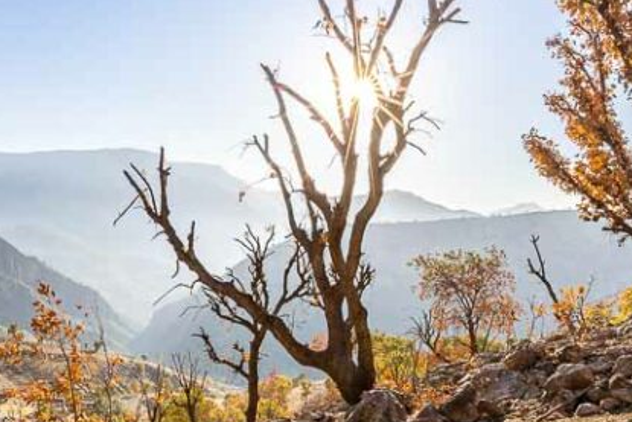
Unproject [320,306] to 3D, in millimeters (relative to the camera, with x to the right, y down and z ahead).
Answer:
(-4, 1642, 10593)

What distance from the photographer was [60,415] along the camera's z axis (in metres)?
14.7

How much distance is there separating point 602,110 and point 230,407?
28132 millimetres

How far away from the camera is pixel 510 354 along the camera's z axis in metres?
9.75

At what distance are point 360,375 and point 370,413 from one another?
2.32m

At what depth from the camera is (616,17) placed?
59.8 ft

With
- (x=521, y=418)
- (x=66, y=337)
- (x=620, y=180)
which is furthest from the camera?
(x=620, y=180)

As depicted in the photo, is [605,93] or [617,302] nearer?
[605,93]

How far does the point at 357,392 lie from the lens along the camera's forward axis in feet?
32.7

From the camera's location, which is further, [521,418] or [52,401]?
[52,401]

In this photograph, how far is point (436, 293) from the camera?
1613 inches

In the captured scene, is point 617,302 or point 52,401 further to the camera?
point 617,302

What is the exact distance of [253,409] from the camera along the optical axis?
16.1 metres

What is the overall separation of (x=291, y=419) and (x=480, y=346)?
30555mm

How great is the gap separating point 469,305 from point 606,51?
20301mm

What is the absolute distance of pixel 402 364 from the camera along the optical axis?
34.2 m

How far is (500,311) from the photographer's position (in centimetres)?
4262

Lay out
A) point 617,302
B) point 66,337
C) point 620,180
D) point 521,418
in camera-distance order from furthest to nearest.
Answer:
point 617,302
point 620,180
point 66,337
point 521,418

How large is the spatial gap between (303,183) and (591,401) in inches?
199

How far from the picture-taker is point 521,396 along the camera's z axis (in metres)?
8.36

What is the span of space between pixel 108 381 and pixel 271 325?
4780 mm

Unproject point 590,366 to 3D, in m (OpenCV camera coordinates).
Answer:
(3.06, 1.88, 7.99)

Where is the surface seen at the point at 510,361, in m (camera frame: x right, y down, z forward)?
(2.57, 2.16, 9.30)
